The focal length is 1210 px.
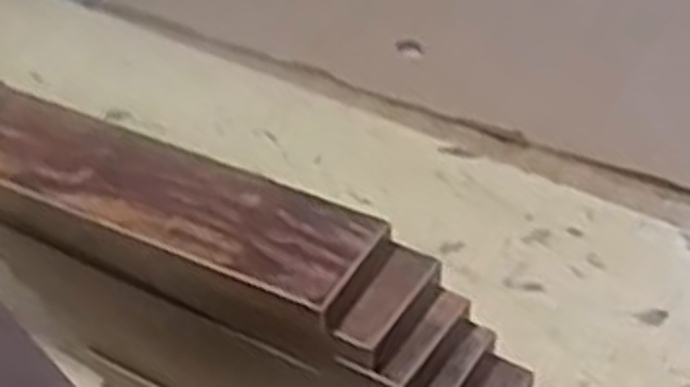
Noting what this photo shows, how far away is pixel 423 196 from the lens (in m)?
0.774

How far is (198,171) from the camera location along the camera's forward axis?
0.556 m

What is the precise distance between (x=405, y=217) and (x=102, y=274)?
0.767ft

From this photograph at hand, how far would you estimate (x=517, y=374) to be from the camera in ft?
1.769

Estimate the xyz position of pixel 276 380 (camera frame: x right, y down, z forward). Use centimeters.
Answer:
(-3.2, 8.6, 55.5)

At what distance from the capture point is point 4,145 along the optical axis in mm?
578

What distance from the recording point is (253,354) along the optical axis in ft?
1.811

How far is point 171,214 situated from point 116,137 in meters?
0.062

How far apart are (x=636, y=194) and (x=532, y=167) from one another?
0.069 meters

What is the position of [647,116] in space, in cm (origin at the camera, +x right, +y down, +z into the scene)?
(21.8, -5.5, 87.3)

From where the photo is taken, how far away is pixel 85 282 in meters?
0.591

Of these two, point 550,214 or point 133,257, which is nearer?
point 133,257

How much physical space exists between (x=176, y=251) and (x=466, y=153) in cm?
32.1

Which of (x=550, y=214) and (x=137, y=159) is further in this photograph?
(x=550, y=214)

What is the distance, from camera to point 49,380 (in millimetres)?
450

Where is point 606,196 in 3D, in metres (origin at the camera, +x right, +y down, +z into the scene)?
(0.170, 0.002, 0.782)

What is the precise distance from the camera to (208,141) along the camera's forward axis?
2.716ft

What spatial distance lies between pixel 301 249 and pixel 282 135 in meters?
0.307

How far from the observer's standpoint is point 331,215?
533mm

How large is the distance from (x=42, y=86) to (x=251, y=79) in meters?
0.158

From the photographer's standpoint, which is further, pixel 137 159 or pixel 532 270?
pixel 532 270
